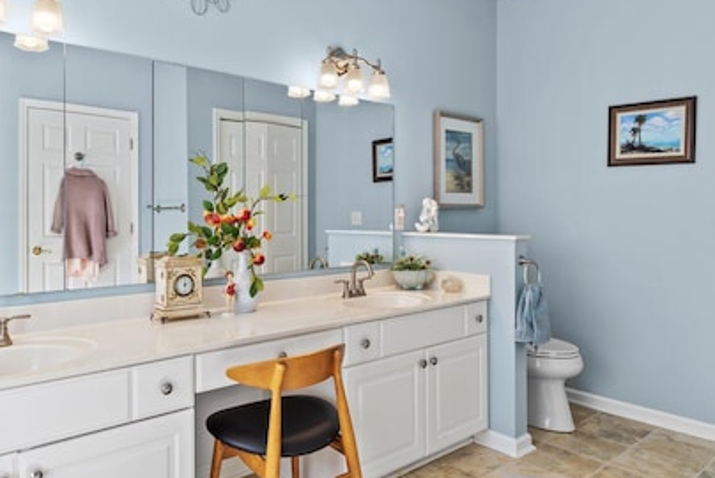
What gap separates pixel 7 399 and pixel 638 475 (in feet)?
8.63

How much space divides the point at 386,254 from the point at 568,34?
1.82 meters

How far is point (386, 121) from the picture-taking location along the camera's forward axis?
3194 mm

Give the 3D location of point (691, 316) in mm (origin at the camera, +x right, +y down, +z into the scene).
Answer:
(1760, 403, 3297)

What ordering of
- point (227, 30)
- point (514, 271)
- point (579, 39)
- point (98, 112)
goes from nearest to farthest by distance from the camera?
point (98, 112), point (227, 30), point (514, 271), point (579, 39)

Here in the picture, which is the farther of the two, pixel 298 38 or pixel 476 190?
pixel 476 190

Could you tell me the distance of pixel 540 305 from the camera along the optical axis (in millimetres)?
2968

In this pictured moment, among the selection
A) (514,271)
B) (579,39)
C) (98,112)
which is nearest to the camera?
(98,112)

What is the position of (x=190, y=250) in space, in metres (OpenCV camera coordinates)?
(-0.68, 0.05, 2.27)

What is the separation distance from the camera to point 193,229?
2.21m

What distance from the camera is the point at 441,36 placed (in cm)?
352

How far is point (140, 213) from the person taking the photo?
2144mm

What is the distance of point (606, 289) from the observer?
3567 millimetres

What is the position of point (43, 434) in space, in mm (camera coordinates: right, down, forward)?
(-821, 510, 1438)

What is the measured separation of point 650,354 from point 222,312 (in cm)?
247

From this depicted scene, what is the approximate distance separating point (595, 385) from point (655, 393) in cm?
32

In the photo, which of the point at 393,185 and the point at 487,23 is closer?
the point at 393,185

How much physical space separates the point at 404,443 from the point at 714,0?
273 centimetres

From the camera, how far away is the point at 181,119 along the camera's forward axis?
2249 millimetres

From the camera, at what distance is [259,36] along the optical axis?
2541 millimetres

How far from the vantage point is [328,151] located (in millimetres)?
2865

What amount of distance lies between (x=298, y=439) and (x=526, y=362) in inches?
64.6

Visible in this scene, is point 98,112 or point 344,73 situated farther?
point 344,73
